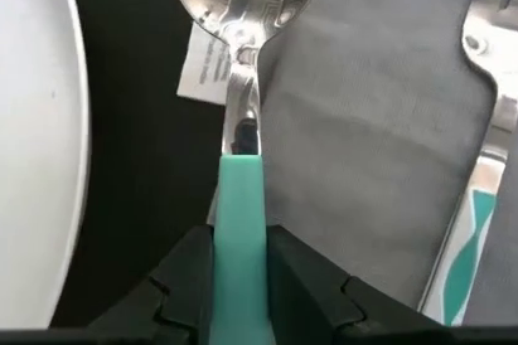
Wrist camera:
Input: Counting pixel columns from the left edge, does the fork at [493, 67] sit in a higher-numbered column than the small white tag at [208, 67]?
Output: Yes.
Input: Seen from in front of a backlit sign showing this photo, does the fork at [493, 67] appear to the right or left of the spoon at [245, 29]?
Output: Right.
